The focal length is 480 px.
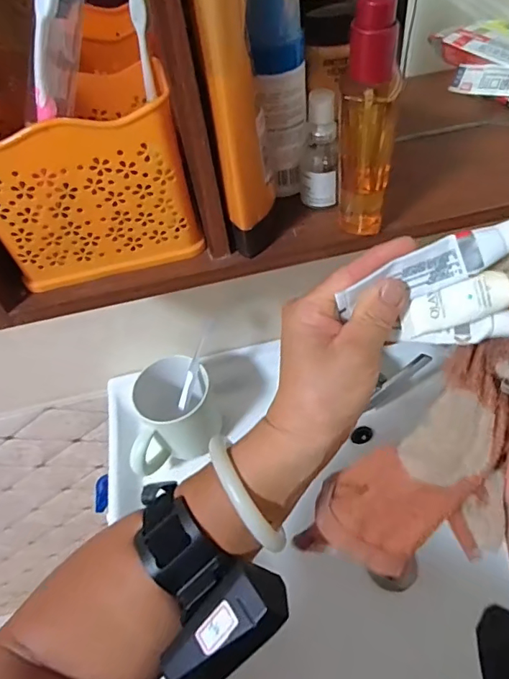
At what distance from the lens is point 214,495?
28.8 cm

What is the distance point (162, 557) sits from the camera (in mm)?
272

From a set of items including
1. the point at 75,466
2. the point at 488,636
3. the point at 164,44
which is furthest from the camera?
the point at 75,466

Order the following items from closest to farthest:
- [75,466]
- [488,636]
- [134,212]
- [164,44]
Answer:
[164,44], [488,636], [134,212], [75,466]

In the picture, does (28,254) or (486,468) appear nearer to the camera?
(486,468)

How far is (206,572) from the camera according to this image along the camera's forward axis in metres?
0.273

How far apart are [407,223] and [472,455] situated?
18.1cm

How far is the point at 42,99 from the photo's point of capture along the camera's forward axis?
26.7 cm

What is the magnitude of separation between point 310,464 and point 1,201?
237 mm

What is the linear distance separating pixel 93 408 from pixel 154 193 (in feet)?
1.480

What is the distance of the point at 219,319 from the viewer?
0.674 m

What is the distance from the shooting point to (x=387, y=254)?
0.850 feet

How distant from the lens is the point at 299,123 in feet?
1.134

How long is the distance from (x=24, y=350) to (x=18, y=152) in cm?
39.4

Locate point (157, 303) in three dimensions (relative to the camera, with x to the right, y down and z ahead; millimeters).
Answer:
(-125, -49, 634)

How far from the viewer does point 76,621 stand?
274 mm

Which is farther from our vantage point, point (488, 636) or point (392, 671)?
point (392, 671)

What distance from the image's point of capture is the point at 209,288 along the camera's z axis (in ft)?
2.152

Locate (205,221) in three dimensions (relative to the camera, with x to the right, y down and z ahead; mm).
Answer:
(-33, -83, 331)

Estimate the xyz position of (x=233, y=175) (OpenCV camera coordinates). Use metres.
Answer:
(-0.013, -0.103, 0.296)

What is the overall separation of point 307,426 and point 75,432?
55.1 cm

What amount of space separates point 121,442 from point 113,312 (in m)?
0.157

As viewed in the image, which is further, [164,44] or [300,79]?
[300,79]
